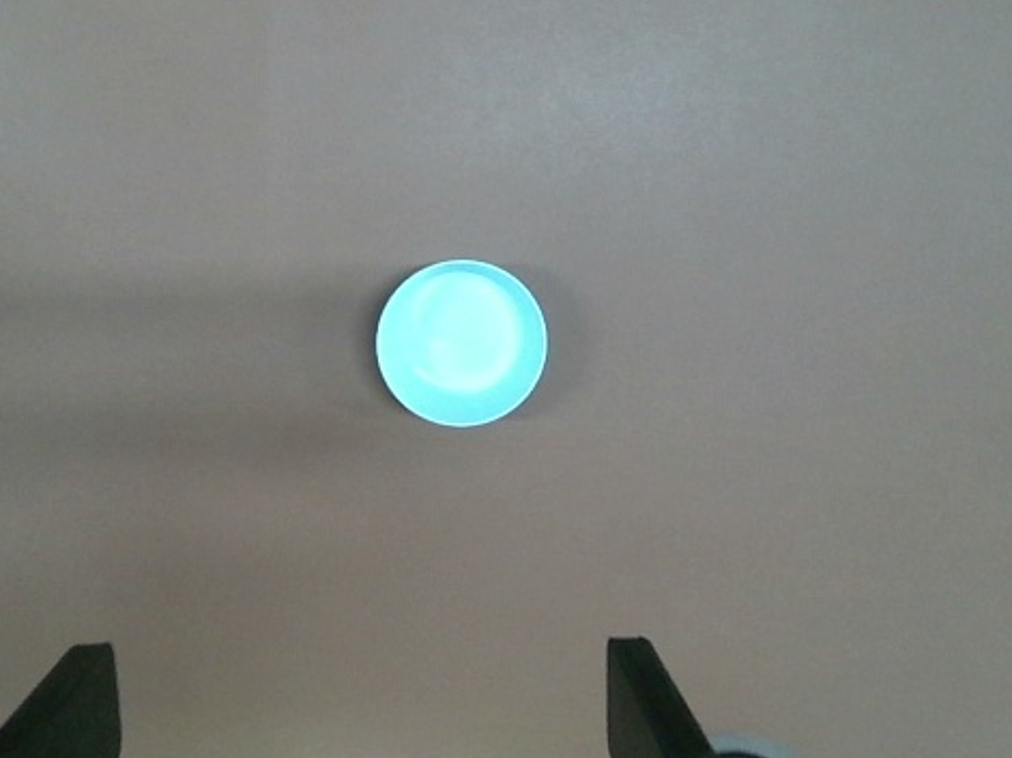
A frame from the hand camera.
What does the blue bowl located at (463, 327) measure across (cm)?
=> about 12.3 cm
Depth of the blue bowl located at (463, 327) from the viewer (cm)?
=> about 61.4 cm
